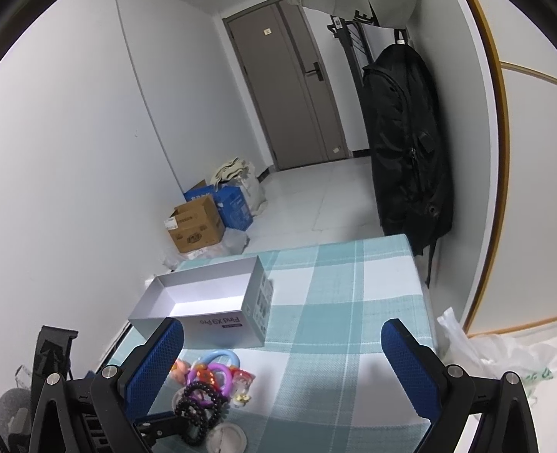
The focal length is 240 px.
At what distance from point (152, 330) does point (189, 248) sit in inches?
40.29

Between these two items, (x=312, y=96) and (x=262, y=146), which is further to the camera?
(x=262, y=146)

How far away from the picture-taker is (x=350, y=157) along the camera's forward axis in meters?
2.390

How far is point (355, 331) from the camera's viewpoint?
0.219 meters

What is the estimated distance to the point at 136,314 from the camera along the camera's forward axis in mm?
273

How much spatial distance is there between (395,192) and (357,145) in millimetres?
2104

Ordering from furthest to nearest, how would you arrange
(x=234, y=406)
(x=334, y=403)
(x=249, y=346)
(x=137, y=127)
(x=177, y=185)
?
1. (x=177, y=185)
2. (x=137, y=127)
3. (x=249, y=346)
4. (x=234, y=406)
5. (x=334, y=403)

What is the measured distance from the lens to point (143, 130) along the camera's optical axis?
113.1cm

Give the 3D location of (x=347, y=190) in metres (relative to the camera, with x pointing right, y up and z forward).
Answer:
(0.497, 0.268, 1.647)

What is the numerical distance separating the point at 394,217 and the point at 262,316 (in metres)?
0.363

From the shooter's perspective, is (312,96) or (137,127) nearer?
(137,127)

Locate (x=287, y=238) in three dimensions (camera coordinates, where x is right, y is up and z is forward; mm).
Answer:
(52, -65, 1316)

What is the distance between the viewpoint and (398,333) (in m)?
0.082

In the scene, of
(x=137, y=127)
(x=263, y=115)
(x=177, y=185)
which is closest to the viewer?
(x=137, y=127)

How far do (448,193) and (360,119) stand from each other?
6.882 feet

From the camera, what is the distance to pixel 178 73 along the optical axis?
1405mm

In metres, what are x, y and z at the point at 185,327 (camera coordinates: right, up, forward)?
(-0.108, -0.114, 0.239)

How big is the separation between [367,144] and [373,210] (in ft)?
4.274

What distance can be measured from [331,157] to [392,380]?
98.91 inches

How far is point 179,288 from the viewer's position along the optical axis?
0.343 m

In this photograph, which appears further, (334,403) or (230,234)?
(230,234)

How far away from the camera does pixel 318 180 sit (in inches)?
79.72

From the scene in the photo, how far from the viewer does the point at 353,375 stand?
0.175 meters
